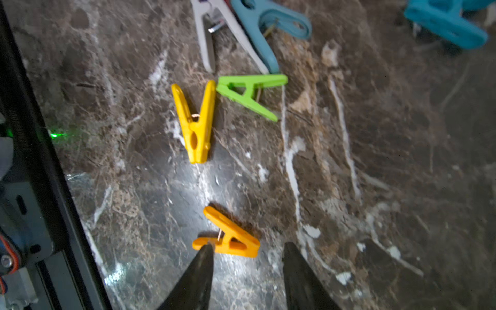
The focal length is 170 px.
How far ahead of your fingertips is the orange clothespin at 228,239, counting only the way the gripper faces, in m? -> around 0.025 m
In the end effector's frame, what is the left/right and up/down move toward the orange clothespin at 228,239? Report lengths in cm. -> left: 1.4 cm, down: 2.0 cm
